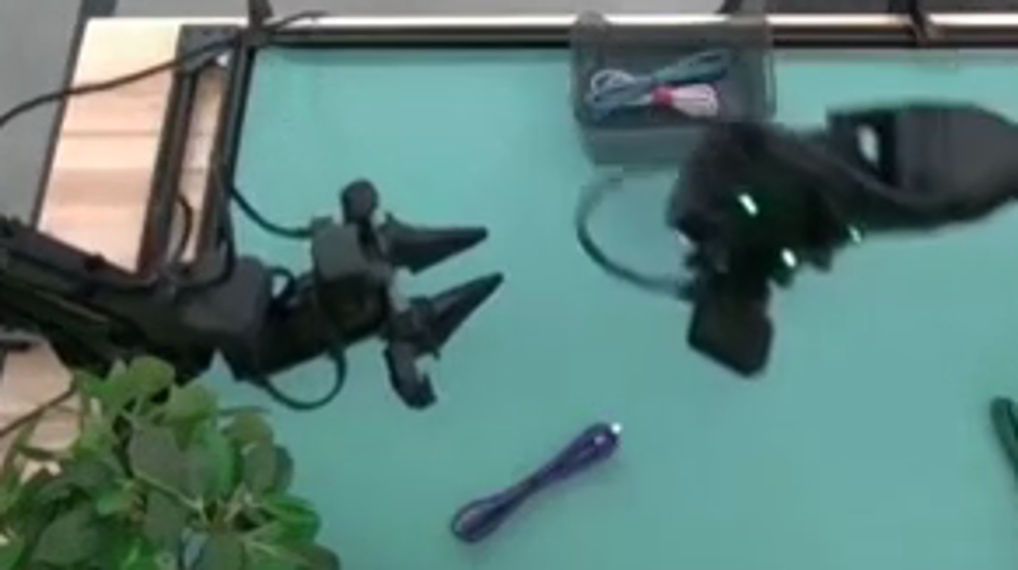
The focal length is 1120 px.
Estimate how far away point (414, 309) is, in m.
0.823
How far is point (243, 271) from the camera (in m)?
0.772
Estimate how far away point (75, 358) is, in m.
0.899
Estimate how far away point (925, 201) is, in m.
0.668
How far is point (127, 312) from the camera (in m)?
0.816
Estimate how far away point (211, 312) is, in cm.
76.0
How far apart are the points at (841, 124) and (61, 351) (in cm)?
64.7
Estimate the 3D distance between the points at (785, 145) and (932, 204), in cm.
9.4
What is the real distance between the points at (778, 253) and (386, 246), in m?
0.313
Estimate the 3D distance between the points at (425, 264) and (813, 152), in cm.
35.6
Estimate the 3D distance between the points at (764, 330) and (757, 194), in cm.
13.2
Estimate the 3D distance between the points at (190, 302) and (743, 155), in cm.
39.3
